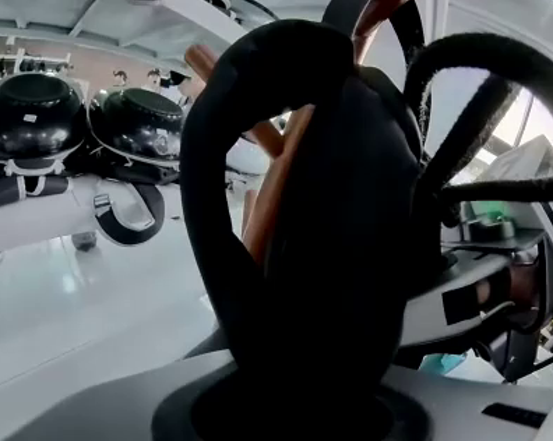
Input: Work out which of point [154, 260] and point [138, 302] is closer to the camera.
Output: point [138, 302]
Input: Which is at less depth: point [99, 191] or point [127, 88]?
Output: point [99, 191]
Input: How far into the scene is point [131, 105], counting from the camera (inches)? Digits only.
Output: 18.9
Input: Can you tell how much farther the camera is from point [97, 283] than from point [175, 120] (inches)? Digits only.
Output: 4.7
